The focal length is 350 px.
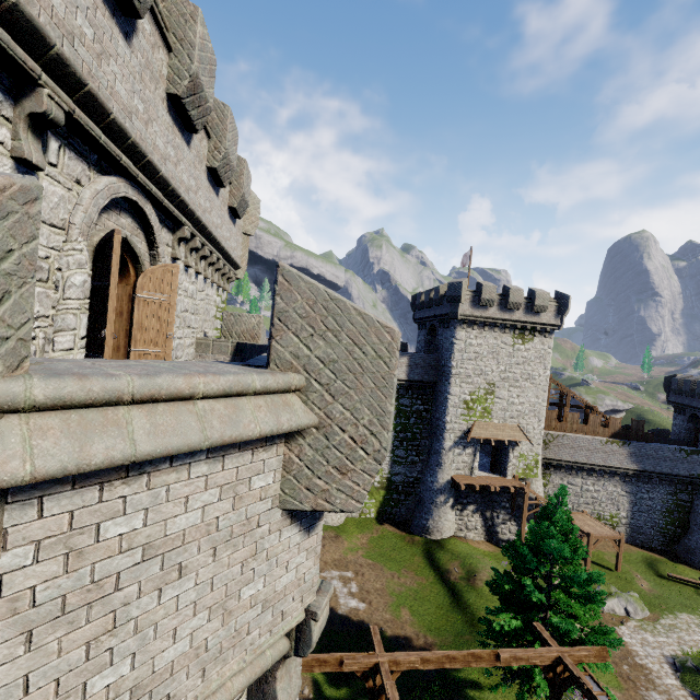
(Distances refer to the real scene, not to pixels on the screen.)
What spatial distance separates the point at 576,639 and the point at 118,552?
18590 mm

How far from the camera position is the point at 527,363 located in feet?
105

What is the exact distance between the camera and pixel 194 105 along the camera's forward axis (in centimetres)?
754

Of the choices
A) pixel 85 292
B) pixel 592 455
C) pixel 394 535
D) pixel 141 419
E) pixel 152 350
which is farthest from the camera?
pixel 592 455

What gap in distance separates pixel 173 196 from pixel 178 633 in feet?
26.7

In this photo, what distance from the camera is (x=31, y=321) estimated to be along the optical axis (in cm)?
180

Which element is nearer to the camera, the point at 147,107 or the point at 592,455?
the point at 147,107

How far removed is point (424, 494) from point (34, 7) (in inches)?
1351

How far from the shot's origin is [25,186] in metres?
1.69

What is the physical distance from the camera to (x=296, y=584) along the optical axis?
355 centimetres

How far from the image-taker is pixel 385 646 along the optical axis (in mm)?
20000

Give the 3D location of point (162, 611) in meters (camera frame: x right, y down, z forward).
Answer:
(-1.31, 1.83, 2.45)

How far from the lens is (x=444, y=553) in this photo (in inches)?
1124

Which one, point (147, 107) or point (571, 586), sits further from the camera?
point (571, 586)

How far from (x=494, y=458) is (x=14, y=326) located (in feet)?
119

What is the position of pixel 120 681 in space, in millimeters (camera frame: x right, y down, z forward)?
(-1483, 2149, 2266)

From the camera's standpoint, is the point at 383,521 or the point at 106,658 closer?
the point at 106,658

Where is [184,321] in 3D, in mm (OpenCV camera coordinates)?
(-4938, -864, 10430)

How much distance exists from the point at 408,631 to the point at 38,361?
26018 mm

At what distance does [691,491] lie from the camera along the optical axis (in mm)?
33656

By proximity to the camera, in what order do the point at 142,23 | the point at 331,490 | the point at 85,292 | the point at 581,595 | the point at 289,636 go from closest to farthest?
the point at 331,490 < the point at 289,636 < the point at 85,292 < the point at 142,23 < the point at 581,595

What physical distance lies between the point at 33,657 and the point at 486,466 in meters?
37.5

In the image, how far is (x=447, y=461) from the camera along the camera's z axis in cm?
3122
